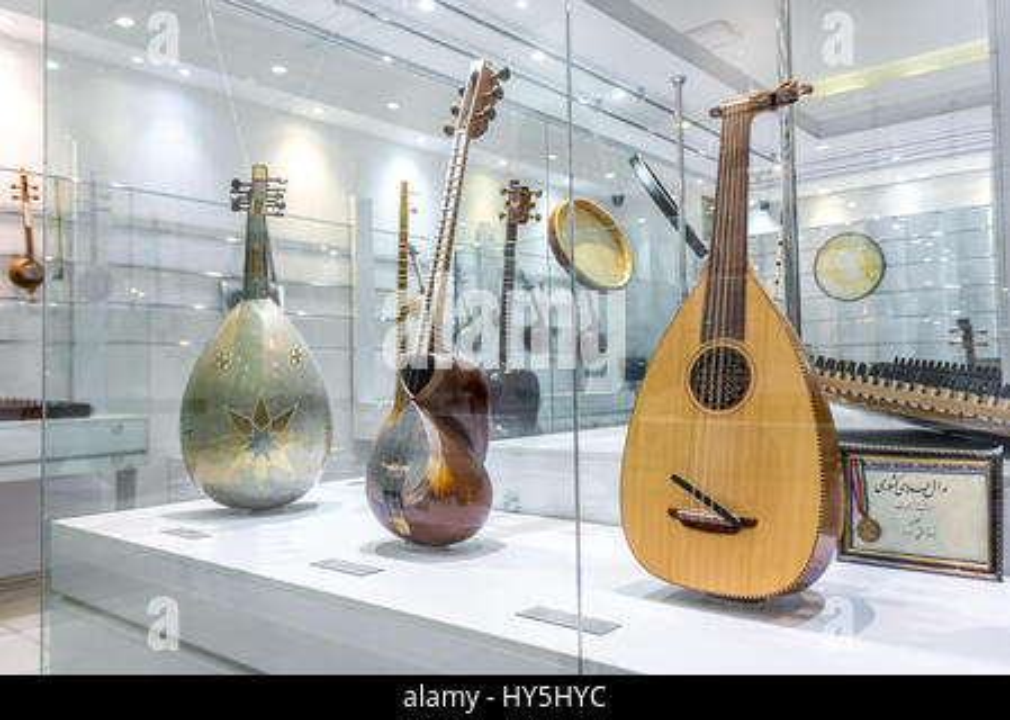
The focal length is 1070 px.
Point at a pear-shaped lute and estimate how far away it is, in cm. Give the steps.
Position in the image: (257, 385)
Edges: (253, 507), (257, 165)
Span in the image = sqrt((257 - 253)**2 + (507 - 165)**2) = 342 px
True span ~ 83.8 cm
Distance = focal length * true span / span in the image = 1070 * 83.8 / 342 = 262.2 cm
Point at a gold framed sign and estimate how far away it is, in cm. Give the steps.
Position in the image: (925, 509)
Edges: (846, 496), (1002, 523)
Span in the image = sqrt((1002 - 846)**2 + (523 - 496)**2) = 158 px
True span ~ 29.2 cm
Distance = focal length * true span / span in the image = 1070 * 29.2 / 158 = 197.7 cm
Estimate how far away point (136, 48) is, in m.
2.513
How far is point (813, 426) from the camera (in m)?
1.732
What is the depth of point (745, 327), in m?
1.817
